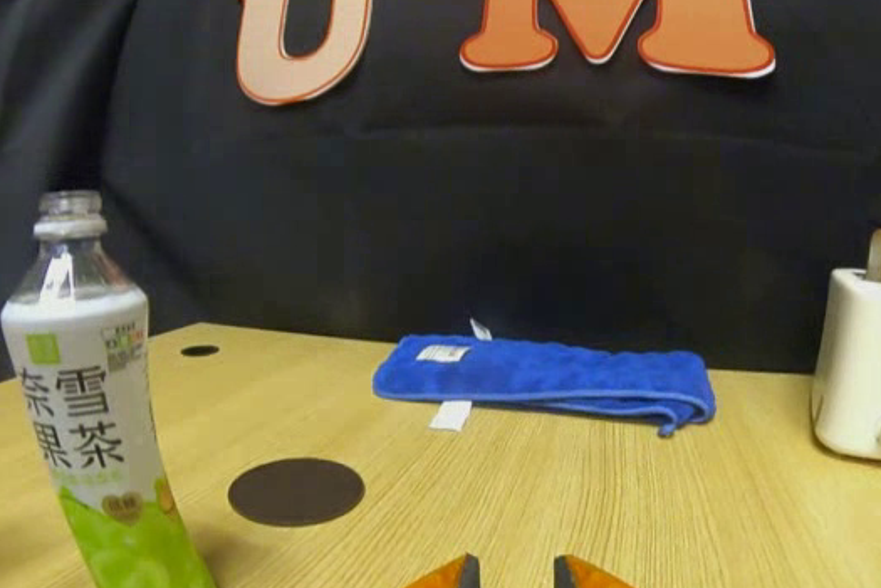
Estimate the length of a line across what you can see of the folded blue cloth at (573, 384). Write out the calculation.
True span ≈ 34.4 cm
Endpoints: (377, 368), (715, 397)
Apparent span = √((715 - 377)² + (397 - 368)²) = 339 px
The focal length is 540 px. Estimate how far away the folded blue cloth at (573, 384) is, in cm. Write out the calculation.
Distance from the camera = focal length × true span / apparent span = 540 × 34.4 / 339 = 54.8 cm
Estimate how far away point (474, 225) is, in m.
0.631
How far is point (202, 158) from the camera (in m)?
0.696
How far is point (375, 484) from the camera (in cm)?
33.6
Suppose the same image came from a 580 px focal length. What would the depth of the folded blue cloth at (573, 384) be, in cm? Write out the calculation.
Distance from the camera = focal length × true span / apparent span = 580 × 34.4 / 339 = 58.9 cm
